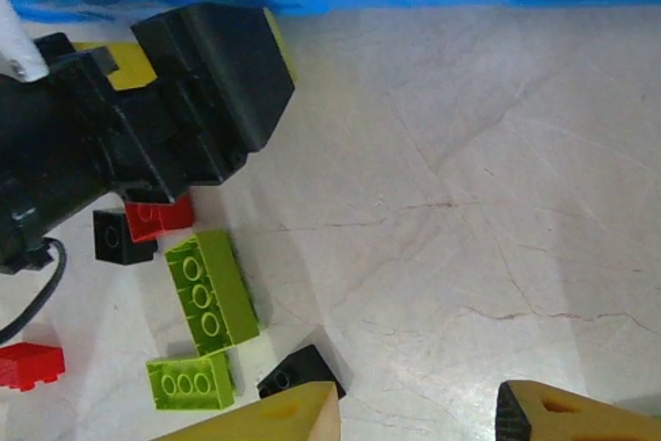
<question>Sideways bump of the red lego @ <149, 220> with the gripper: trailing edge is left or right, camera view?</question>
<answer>right</answer>
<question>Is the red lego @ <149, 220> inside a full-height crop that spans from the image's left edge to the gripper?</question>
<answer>yes</answer>
